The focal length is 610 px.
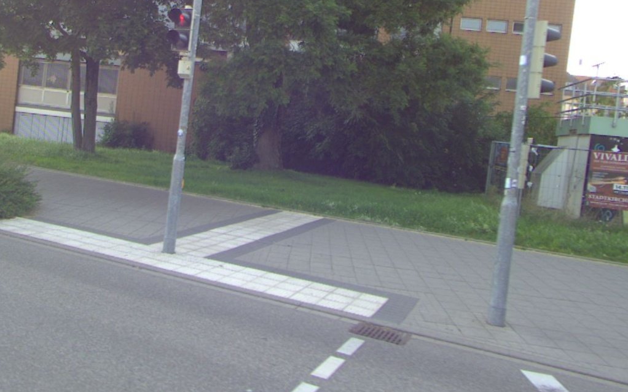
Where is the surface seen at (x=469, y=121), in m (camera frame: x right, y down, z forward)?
(5.49, -2.63, 23.07)

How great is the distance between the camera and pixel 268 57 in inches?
559

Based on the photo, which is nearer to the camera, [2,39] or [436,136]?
[2,39]

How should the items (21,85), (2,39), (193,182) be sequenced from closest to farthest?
1. (193,182)
2. (2,39)
3. (21,85)

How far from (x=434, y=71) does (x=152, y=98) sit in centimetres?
1732

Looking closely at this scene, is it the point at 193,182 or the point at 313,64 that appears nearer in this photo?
the point at 313,64

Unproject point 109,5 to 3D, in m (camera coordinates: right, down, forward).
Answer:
(-5.09, -4.57, 14.35)

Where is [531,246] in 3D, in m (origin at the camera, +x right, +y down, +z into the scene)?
(3.96, 0.88, 12.25)

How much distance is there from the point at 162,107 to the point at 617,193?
21.2 metres

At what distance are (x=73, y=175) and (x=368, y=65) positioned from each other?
834 centimetres

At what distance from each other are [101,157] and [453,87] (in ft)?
37.4

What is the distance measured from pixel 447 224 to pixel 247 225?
14.6 feet

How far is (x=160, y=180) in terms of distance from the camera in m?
15.4

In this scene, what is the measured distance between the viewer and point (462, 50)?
16407 millimetres

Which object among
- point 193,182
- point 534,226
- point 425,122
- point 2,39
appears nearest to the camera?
point 534,226

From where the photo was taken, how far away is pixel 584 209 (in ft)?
48.7

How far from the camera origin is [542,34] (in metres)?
6.83

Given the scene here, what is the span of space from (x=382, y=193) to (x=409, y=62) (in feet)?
14.6

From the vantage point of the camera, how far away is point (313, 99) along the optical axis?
2510cm

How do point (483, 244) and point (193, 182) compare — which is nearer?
point (483, 244)

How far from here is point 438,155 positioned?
2350 cm

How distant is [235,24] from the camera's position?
14697mm

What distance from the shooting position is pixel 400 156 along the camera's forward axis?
22.2 m
